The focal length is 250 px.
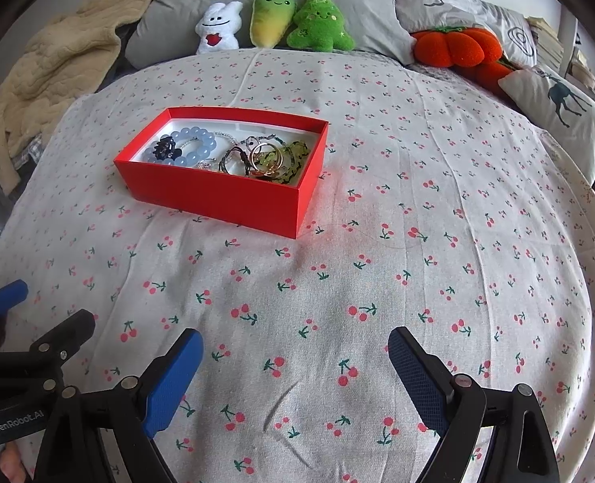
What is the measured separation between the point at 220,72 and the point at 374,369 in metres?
0.478

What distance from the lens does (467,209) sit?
0.701ft

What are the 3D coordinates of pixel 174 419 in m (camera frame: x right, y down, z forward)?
(-0.076, 0.107, 0.108)

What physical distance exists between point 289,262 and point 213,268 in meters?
0.056

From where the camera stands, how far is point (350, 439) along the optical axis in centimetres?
10.4

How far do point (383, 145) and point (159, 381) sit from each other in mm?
286

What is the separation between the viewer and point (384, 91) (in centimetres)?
33.0

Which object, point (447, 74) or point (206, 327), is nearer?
point (206, 327)

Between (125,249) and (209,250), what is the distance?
82 millimetres

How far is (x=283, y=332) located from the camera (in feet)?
0.491

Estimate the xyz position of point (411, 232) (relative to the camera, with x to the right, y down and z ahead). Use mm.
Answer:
(97, -9, 196)

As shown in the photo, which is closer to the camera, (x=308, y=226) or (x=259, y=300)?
(x=259, y=300)

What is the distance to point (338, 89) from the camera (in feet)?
1.065

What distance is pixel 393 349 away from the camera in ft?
0.320

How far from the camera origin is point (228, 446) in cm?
10.0

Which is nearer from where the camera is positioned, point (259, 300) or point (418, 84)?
point (259, 300)

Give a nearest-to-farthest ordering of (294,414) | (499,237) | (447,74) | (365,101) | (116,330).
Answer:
(294,414)
(116,330)
(499,237)
(365,101)
(447,74)

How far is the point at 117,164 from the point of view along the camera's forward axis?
175 mm

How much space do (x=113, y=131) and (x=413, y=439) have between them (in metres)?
0.529

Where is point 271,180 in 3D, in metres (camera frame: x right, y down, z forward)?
(-0.019, -0.046, 0.180)

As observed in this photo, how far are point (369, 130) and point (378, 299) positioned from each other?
0.216 metres

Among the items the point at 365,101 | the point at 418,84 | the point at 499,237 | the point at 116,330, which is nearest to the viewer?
the point at 116,330

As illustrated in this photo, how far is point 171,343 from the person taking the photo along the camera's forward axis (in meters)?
0.141
